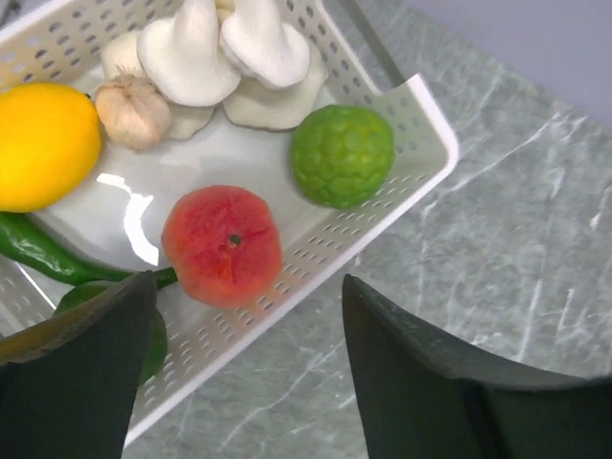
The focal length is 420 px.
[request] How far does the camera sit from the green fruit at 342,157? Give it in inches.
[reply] roughly 10.8 in
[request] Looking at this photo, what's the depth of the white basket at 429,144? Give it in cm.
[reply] roughly 29.0 cm
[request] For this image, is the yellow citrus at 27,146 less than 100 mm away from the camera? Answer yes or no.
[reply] no
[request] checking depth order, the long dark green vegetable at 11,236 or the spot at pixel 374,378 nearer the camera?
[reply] the spot at pixel 374,378
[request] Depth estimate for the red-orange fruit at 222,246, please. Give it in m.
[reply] roughly 0.241 m
